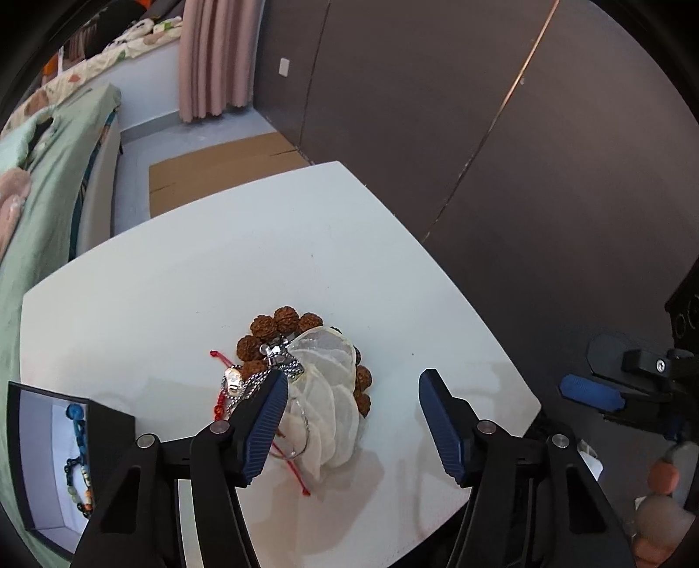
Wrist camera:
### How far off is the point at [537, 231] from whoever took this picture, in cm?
43.2cm

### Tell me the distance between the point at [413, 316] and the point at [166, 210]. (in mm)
965mm

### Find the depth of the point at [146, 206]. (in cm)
75.2cm

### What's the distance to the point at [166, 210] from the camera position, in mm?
762mm

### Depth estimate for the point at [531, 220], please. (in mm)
434mm

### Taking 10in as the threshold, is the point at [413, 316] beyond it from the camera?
Nope

